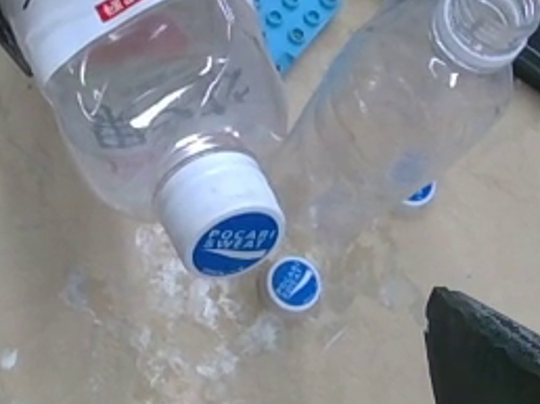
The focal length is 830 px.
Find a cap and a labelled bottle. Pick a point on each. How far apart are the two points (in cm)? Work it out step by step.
Cap: at (218, 210), depth ≈ 20.6 cm
Labelled bottle: at (126, 5), depth ≈ 22.5 cm
Difference across the image ≈ 6.1 cm
Depth difference = 22.5 - 20.6 = 1.9 cm
Straight-line distance = √(difference across the image² + depth difference²) = √(6.1² + 1.9²) = 6.4 cm
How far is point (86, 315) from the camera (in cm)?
41.7
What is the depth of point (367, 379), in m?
0.43
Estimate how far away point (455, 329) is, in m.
0.13
